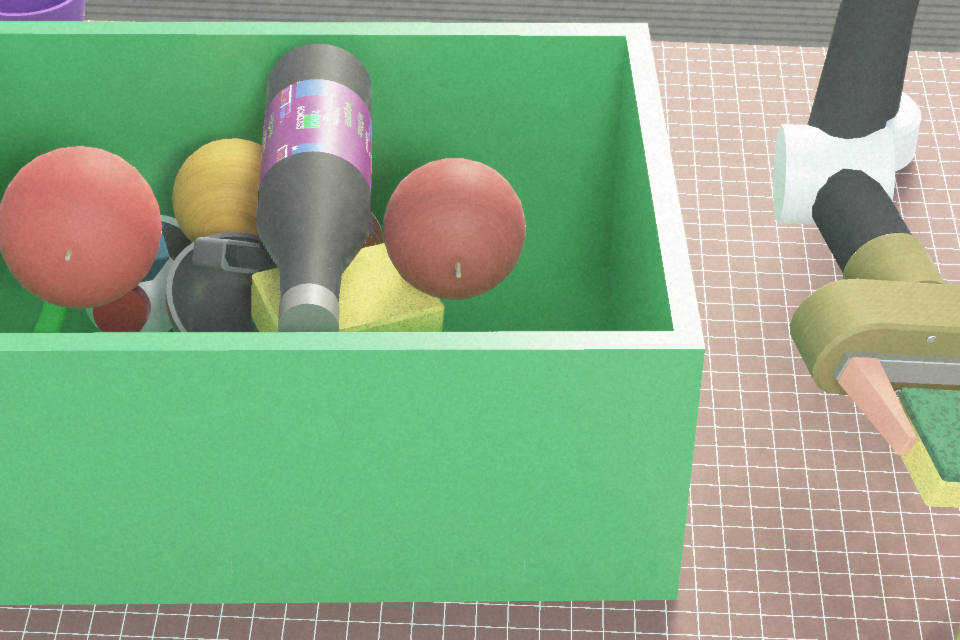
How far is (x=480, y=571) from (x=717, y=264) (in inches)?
13.14

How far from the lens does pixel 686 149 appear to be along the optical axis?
153.0 cm

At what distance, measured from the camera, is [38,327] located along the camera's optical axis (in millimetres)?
1346

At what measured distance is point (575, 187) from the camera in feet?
4.54

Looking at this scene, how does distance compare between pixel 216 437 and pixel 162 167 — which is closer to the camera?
pixel 216 437

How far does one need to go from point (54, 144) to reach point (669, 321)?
1.400 ft

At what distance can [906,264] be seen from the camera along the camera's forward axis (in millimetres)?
1186

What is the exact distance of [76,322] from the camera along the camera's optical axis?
1364 millimetres

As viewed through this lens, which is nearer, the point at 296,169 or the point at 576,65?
the point at 296,169

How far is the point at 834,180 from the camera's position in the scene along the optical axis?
123.8cm

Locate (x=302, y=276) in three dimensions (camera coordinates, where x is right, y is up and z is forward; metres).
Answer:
(-0.088, 0.022, 1.132)

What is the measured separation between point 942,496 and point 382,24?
439 millimetres

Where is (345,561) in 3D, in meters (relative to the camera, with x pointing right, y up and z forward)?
(-0.069, -0.124, 1.173)

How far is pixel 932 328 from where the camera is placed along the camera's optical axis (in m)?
1.15

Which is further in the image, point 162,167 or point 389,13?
point 389,13

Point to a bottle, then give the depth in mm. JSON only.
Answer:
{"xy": [315, 179], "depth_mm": 1177}

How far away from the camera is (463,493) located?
1146mm

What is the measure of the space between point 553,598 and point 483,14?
2.21 meters
